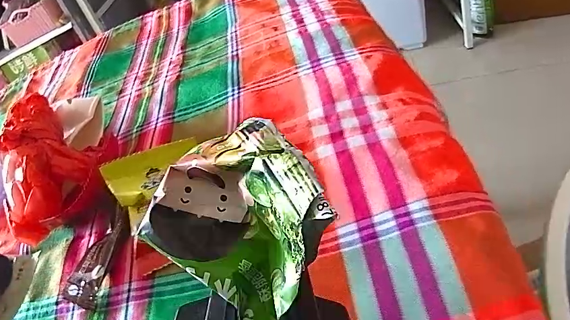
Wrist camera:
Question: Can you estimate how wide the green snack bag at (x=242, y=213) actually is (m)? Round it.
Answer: 0.04 m

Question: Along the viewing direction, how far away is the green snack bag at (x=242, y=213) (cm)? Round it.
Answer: 9 cm

